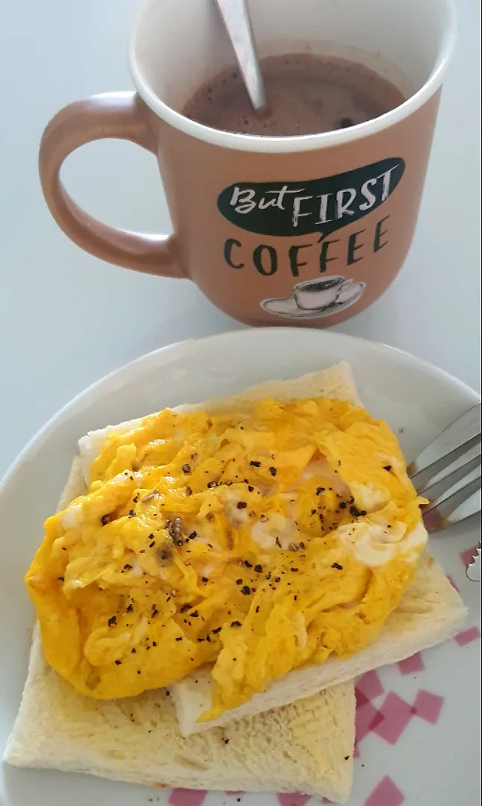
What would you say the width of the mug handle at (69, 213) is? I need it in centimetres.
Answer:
3.9 centimetres.
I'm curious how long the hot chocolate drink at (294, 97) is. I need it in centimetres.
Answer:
7.6 centimetres.
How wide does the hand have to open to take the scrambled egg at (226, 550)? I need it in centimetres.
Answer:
9.5 centimetres.
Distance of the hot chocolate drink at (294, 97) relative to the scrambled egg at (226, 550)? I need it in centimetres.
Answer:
15.9 centimetres.
